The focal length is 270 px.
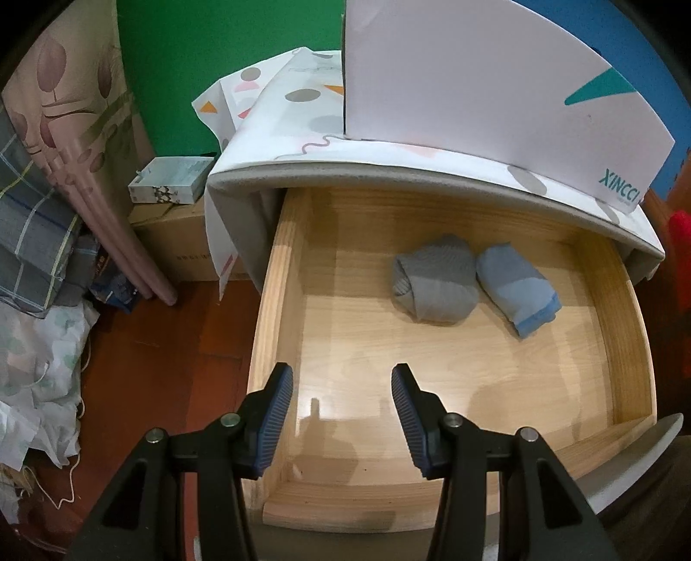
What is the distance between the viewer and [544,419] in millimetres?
183

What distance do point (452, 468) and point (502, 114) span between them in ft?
0.573

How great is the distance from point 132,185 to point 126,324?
0.384m

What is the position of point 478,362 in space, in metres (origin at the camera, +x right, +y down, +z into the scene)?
(0.126, 0.060, 0.214)

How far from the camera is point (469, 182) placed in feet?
0.415

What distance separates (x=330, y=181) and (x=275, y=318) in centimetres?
8.6

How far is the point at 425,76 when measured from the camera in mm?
98

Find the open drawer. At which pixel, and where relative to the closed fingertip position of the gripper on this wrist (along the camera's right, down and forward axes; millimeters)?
(475, 367), offset (122, 29, 82)

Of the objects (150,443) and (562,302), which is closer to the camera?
(150,443)

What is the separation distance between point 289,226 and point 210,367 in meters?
0.455

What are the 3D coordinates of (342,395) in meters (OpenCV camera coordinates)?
(0.001, 0.079, 0.204)

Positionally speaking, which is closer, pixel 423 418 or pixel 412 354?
pixel 423 418

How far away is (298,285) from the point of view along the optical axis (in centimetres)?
21.3

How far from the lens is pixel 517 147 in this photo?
0.124 metres

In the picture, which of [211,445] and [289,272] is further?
[289,272]

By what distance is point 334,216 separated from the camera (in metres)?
0.287

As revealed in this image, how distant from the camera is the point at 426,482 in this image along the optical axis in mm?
166

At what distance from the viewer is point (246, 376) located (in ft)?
1.671
